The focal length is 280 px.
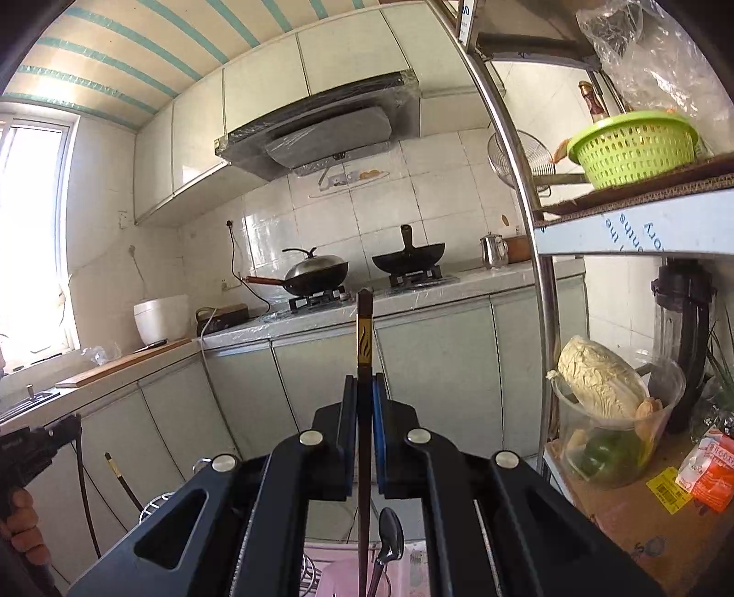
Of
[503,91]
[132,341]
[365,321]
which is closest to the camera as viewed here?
[365,321]

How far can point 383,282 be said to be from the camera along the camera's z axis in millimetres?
1461

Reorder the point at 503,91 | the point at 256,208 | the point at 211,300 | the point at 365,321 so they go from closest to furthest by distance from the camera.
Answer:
the point at 365,321, the point at 503,91, the point at 256,208, the point at 211,300

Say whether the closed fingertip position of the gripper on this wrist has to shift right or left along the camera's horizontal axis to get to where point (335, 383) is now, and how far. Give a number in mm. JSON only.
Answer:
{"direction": "left", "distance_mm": 107}

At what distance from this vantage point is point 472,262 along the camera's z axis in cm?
135.8

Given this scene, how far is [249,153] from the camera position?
1.13 m

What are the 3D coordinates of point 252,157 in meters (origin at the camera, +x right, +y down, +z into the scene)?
(-0.562, -0.773, 1.181)

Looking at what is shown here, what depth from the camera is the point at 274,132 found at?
3.281 feet

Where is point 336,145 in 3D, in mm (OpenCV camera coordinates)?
(-146, -840, 1241)

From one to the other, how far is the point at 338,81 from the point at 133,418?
153.9 cm

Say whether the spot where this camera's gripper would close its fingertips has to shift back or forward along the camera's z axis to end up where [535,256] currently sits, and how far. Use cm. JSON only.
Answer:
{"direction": "forward", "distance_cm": 25.9}

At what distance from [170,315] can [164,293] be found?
534 mm

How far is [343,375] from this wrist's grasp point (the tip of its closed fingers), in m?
0.87

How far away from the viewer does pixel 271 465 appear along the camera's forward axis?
6.4cm

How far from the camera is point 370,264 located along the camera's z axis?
145.8 centimetres

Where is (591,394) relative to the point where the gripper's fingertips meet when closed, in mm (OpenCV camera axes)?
(338, 86, 182)

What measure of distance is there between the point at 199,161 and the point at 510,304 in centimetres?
152.5

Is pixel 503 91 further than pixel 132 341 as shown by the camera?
No

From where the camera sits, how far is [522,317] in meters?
0.83

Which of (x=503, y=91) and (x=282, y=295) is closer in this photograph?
(x=503, y=91)

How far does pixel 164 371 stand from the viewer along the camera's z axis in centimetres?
86.0

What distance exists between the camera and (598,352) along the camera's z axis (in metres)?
0.33

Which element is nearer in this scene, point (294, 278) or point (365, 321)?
point (365, 321)

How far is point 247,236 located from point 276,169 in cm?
43.8

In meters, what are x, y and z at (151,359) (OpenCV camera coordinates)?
(-0.773, 0.170, 0.799)

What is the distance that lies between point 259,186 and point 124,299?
1.03m

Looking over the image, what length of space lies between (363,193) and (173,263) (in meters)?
1.33
